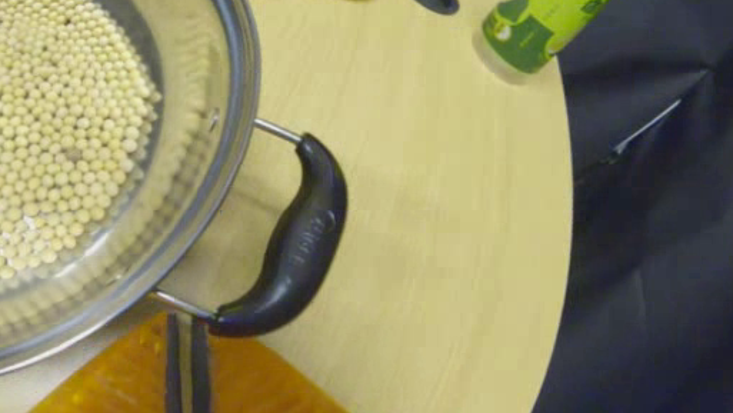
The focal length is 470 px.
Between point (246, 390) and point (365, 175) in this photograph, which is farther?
point (365, 175)

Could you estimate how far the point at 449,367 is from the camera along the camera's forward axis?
9.10 inches

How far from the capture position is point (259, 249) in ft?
0.686

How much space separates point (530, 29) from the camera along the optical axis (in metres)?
0.300

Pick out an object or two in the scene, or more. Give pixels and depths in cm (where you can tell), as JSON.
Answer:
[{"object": "black handle", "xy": [293, 240]}, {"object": "wooden table", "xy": [446, 186], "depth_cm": 27.4}]

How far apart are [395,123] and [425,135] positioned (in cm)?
2.1

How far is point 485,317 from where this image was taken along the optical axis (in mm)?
252

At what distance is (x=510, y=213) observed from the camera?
0.290 m

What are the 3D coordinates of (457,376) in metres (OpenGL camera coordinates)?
(0.057, -0.102, -0.232)

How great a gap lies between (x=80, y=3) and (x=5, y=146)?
3.73 inches

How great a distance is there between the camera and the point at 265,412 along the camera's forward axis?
0.097 meters

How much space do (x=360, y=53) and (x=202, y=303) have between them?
0.204 meters

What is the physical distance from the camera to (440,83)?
311mm

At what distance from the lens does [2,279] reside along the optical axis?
0.449ft

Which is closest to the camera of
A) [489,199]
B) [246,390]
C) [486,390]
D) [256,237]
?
[246,390]

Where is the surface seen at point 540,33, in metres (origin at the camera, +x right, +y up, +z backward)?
(0.139, 0.128, -0.299)

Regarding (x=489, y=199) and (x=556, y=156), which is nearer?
(x=489, y=199)

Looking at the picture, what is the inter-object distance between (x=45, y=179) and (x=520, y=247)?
26.9 centimetres
